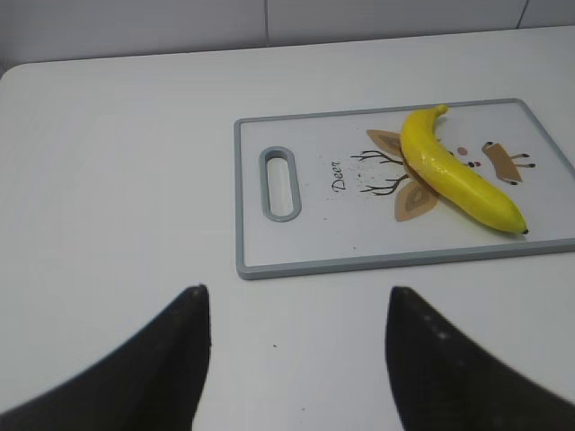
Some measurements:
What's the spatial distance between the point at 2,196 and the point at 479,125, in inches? Approximately 21.6 in.
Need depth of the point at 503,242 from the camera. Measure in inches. Roughly 16.6 in.
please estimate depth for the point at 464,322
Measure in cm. I'd say 37.4 cm.
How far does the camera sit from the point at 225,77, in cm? Maybe 62.4 cm.
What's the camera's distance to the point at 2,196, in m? Roughly 0.479 m.
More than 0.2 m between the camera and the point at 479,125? yes
